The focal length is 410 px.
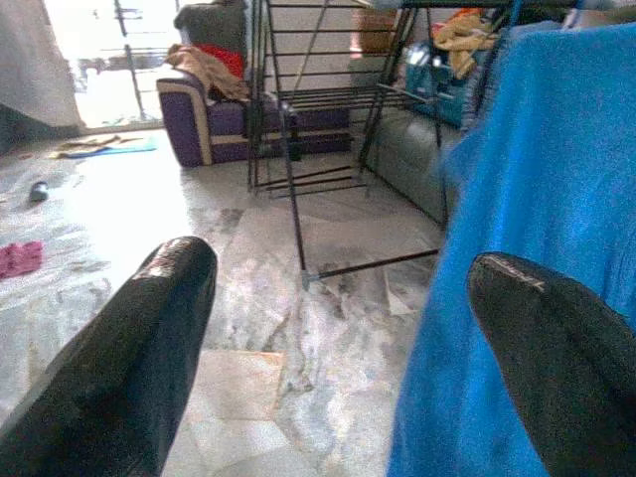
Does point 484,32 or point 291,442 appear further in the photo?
point 484,32

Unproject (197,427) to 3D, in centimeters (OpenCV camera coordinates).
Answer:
(-26.1, 40.2, 84.7)

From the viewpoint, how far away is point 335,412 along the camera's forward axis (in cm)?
88.0

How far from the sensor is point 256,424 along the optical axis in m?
0.85

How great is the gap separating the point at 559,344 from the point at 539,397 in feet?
0.04

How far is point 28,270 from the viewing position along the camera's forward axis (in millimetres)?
1330

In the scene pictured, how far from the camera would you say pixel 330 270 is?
53.08 inches

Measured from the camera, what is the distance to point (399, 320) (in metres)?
1.14

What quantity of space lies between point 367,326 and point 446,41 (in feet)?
3.25

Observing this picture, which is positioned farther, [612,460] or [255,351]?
[255,351]

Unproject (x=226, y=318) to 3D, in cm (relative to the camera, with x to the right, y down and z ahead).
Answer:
(-26.8, 22.8, 113.5)

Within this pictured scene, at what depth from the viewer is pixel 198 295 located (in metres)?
0.08

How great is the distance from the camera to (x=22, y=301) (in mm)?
1193

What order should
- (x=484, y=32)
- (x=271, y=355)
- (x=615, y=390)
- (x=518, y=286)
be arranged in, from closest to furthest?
(x=615, y=390) < (x=518, y=286) < (x=271, y=355) < (x=484, y=32)

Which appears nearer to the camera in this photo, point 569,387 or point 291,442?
point 569,387

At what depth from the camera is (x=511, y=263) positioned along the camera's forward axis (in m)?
0.09

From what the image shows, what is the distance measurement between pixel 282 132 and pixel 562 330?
1179 millimetres

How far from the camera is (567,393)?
0.218ft

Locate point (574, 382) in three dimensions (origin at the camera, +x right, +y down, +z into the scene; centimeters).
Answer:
(4.1, 2.3, 6.5)

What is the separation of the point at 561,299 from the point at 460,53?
144.0 cm

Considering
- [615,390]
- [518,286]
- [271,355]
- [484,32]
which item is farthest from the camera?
[484,32]

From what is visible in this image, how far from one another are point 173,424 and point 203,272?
0.098 ft

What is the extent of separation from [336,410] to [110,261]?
0.95 metres
